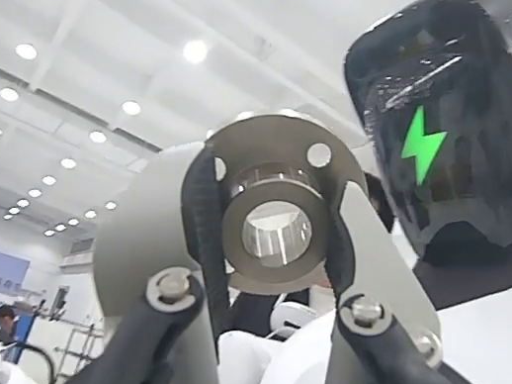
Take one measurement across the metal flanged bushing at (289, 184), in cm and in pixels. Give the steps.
Actual size ≈ 5.1 cm
Edge pixels: (280, 113), (303, 287)
Apparent size = √((303 - 280)² + (287 - 113)²) = 176 px
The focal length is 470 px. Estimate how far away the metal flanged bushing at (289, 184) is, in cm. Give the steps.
Distance from the camera = focal length · actual size / apparent size = 470 · 5.1 / 176 = 13.6 cm
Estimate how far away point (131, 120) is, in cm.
752.2
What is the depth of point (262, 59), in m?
5.89
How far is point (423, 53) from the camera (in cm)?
37.7
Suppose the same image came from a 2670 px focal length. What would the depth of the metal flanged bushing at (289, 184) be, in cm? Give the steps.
Distance from the camera = focal length · actual size / apparent size = 2670 · 5.1 / 176 = 77.4 cm
